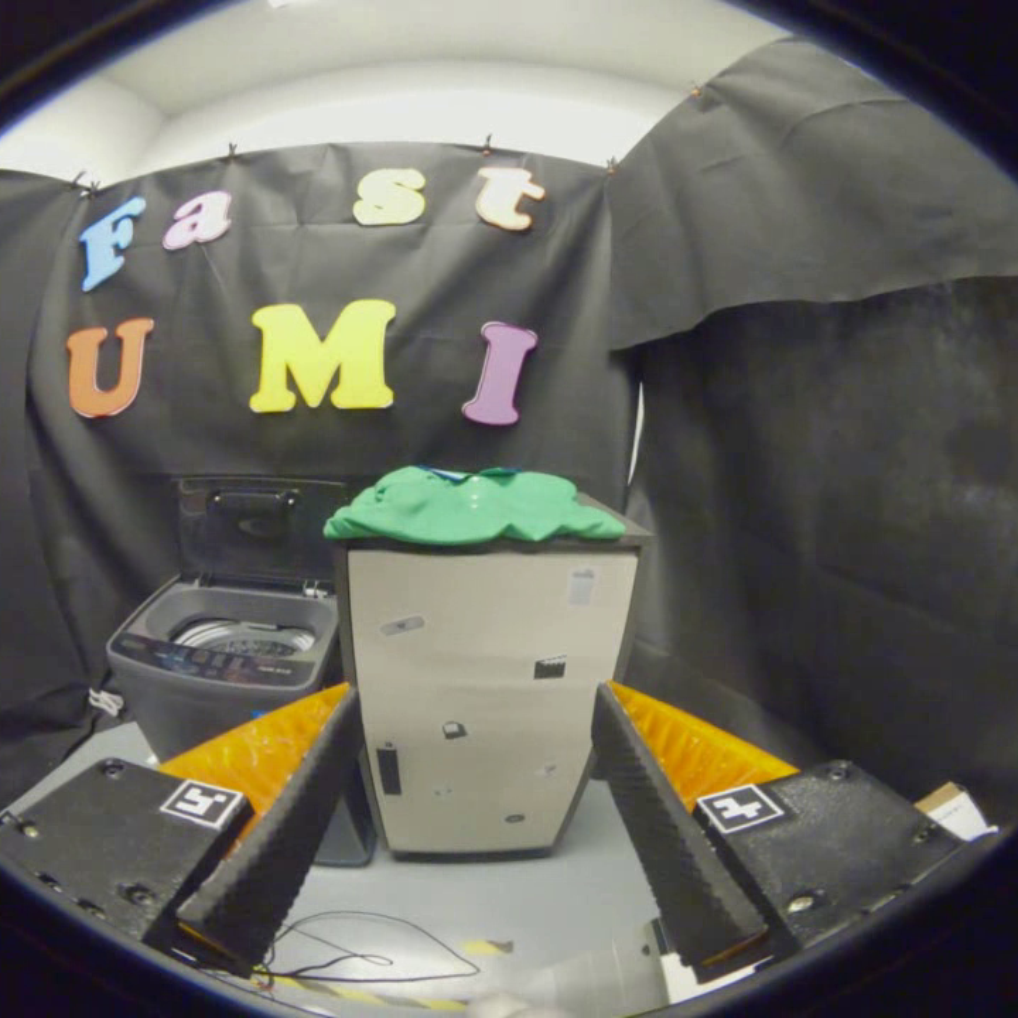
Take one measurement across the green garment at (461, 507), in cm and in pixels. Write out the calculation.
Actual span: about 34.3 cm
Edge pixels: (348, 504), (613, 513)
Span in pixels = sqrt((613 - 348)^2 + (513 - 504)^2) = 265 px
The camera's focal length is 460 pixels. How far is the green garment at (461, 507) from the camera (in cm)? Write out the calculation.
Distance = focal length * actual span / span in pixels = 460 * 34.3 / 265 = 59.5 cm
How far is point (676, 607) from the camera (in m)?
1.01
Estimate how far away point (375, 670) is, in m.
0.58
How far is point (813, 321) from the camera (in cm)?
49.9
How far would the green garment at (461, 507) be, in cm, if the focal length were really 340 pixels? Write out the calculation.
Distance = focal length * actual span / span in pixels = 340 * 34.3 / 265 = 44.0 cm
